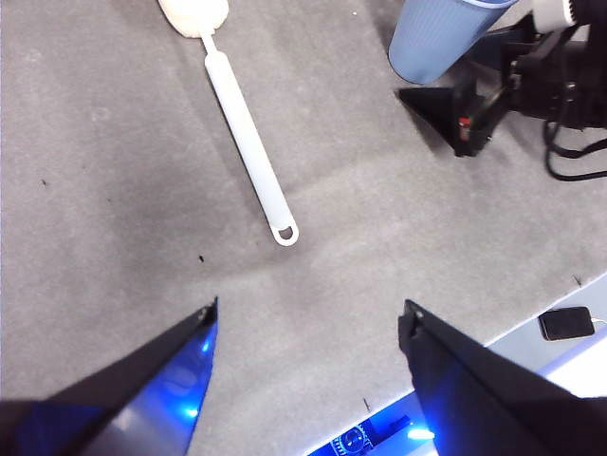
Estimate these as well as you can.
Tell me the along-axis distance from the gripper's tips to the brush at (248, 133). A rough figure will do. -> Roughly 22 centimetres.
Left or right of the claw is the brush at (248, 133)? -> Easy: left.
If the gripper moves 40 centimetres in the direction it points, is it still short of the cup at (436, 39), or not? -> nope
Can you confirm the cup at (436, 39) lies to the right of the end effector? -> yep
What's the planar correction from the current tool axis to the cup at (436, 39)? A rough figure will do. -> The gripper should go 11 centimetres right and 9 centimetres up.
